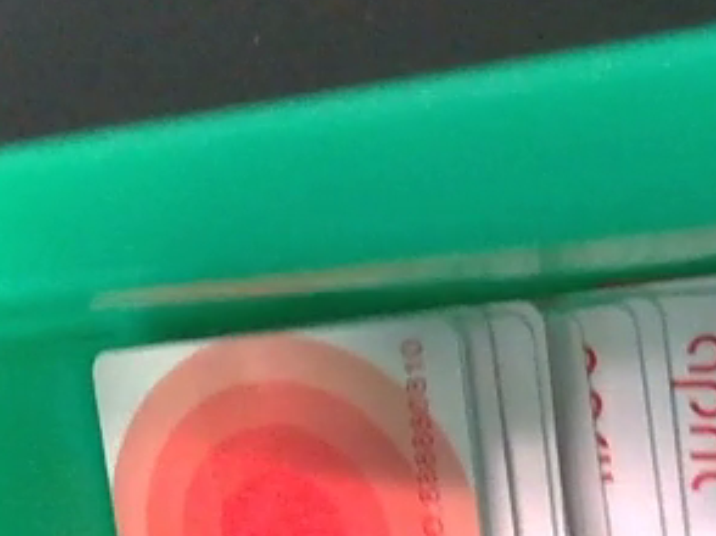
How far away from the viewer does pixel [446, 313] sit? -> 4.5 in
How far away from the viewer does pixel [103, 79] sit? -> 6.0 in
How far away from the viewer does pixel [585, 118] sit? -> 2.0 in
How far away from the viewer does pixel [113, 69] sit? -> 5.9 in
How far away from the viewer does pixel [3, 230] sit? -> 2.5 in
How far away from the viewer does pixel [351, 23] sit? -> 5.4 in
